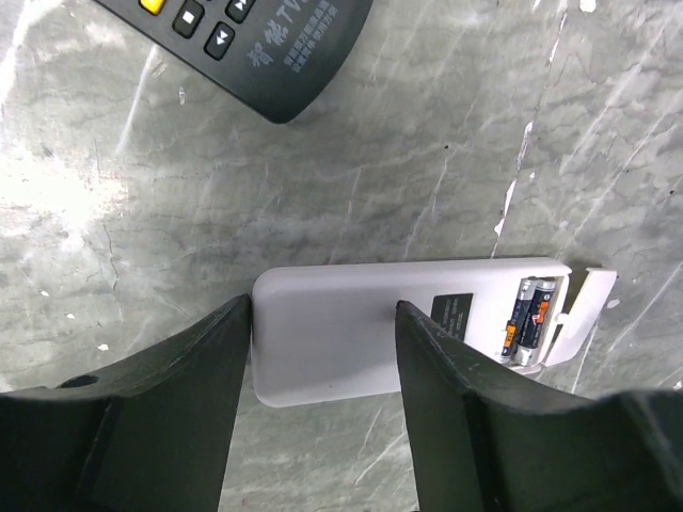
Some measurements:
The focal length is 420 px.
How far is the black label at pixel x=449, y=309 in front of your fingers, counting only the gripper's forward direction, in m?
That'd be 0.006 m.
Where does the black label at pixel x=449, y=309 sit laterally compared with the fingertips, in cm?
That's 4.8 cm to the right.
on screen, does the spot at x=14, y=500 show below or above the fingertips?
In the image, the spot at x=14, y=500 is below the fingertips.
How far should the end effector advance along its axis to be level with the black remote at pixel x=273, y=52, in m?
0.022 m in the pointing direction.
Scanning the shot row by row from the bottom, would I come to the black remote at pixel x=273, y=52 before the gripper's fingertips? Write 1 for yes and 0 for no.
0.
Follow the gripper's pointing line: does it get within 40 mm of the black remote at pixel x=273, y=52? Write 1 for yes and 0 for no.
0
